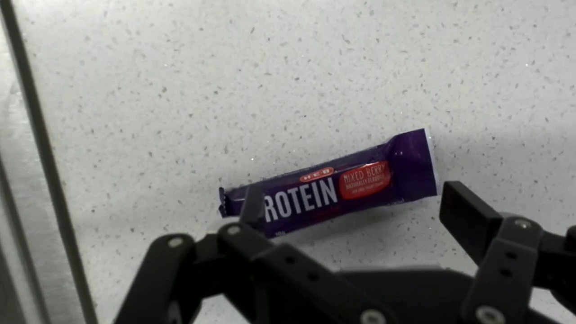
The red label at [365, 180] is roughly 19 millimeters across.
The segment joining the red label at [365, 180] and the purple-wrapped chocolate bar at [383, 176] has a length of 12 millimeters.
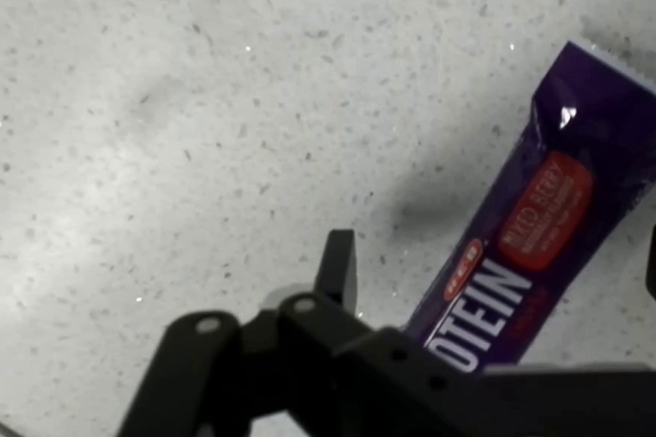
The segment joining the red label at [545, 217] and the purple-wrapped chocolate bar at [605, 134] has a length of 30 millimeters.
